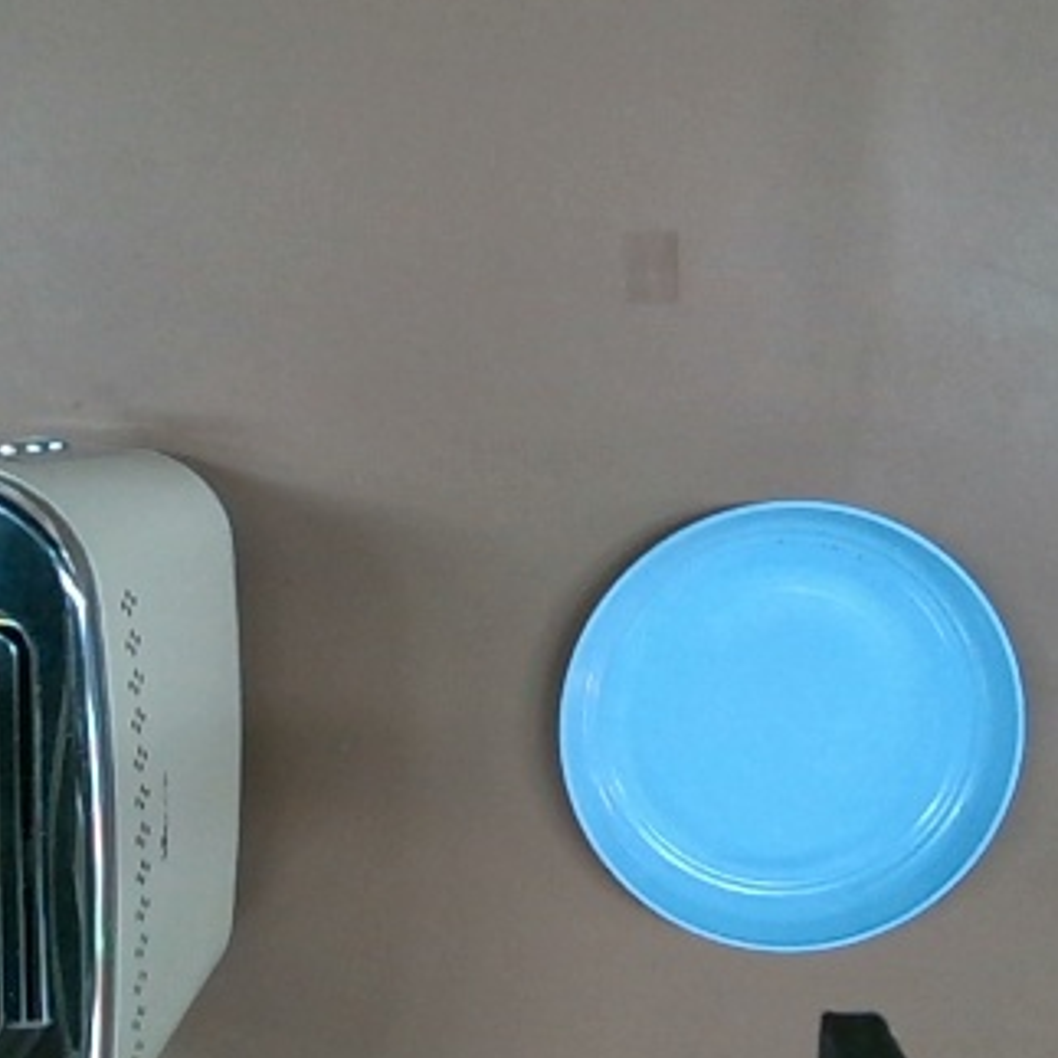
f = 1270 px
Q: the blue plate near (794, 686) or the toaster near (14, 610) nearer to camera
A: toaster
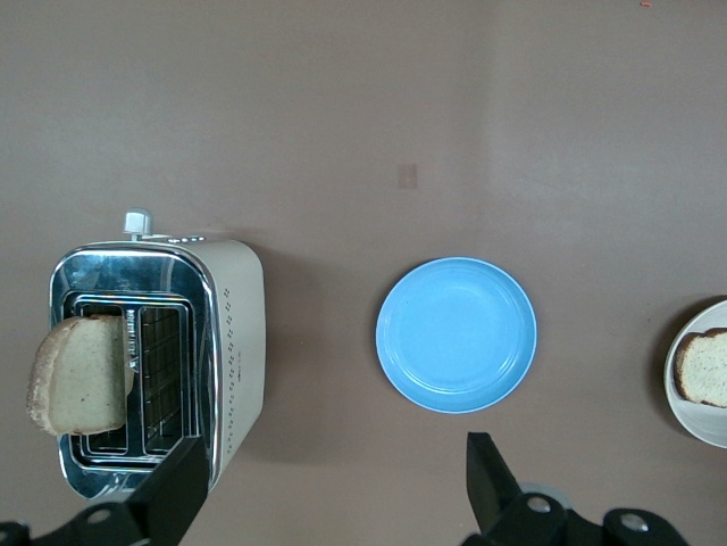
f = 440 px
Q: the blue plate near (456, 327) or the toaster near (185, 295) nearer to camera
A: toaster
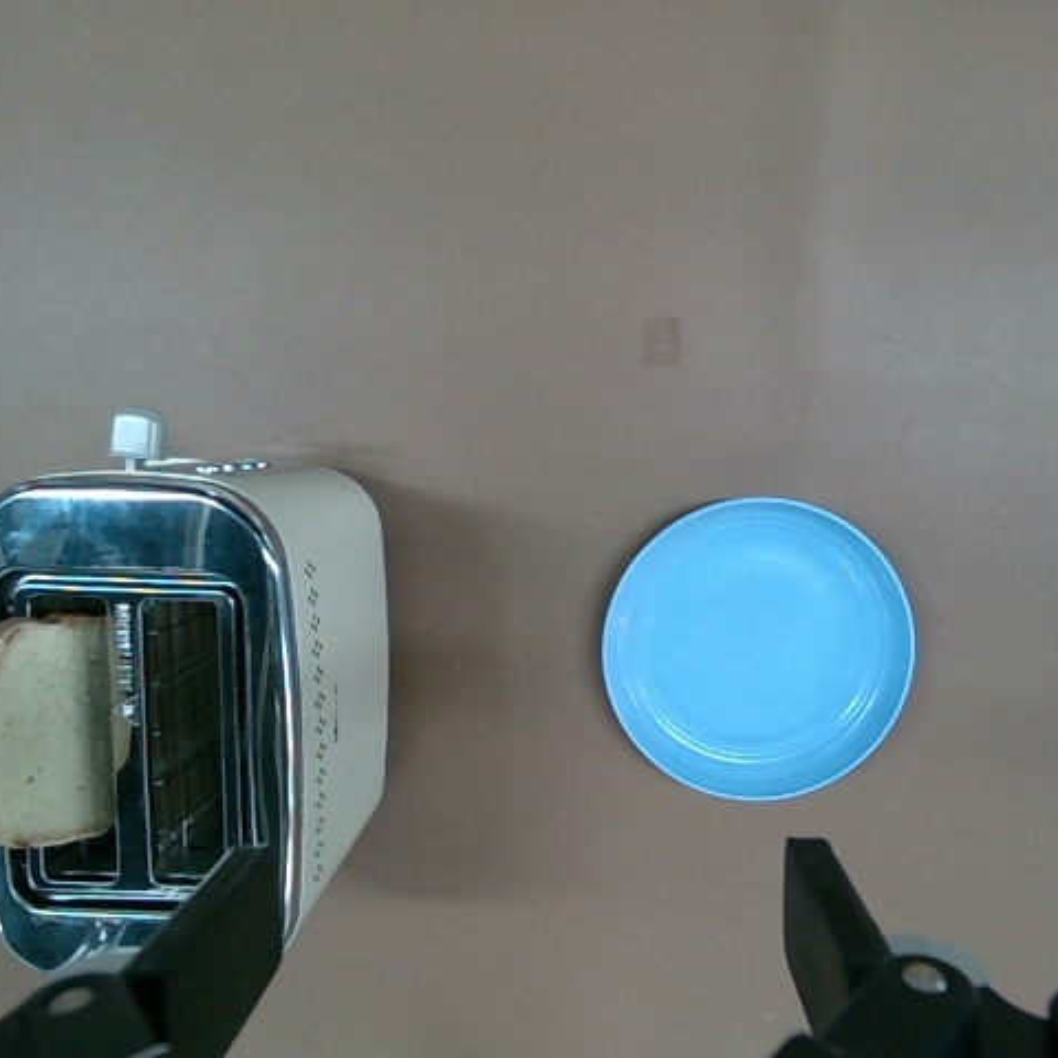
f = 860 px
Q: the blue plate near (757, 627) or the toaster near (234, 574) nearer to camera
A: toaster
